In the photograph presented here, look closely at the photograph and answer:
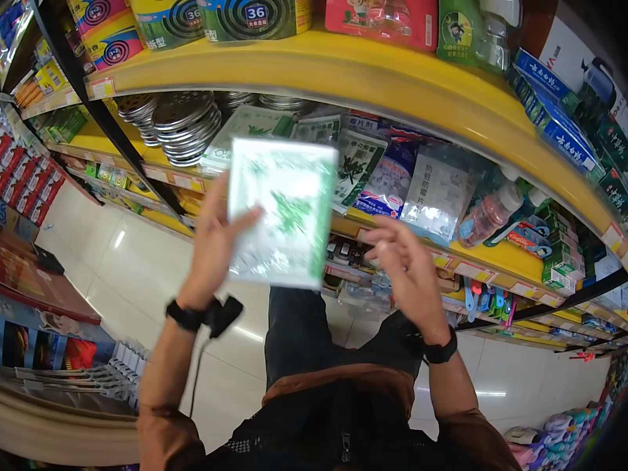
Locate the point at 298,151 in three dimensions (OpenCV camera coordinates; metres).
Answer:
(-0.018, -0.104, 0.286)

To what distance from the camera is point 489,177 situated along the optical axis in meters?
0.340

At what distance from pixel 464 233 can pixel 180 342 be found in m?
0.478

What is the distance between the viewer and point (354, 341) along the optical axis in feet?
3.236

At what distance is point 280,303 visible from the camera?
0.574 m

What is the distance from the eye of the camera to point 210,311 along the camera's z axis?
0.290 m

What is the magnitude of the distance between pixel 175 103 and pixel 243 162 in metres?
0.284

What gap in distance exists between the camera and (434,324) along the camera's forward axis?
0.831ft

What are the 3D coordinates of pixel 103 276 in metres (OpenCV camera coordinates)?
(-1.311, 0.268, 1.066)

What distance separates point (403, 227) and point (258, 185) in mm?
191

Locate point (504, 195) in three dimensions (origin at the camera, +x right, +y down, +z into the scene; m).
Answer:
(0.284, -0.056, 0.271)

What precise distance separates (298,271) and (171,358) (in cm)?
21.4

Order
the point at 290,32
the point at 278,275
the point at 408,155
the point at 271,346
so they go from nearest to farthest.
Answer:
the point at 290,32
the point at 278,275
the point at 408,155
the point at 271,346

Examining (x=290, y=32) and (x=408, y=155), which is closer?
(x=290, y=32)

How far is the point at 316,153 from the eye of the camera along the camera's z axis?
292mm

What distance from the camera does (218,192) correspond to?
28.1 centimetres

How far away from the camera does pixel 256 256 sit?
31.0 centimetres

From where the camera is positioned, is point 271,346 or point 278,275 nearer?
point 278,275

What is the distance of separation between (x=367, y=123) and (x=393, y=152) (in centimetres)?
8.5

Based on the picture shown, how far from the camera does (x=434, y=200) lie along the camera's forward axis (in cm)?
39.4

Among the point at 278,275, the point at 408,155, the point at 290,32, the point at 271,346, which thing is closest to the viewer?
the point at 290,32

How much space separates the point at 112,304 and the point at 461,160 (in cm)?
162.9
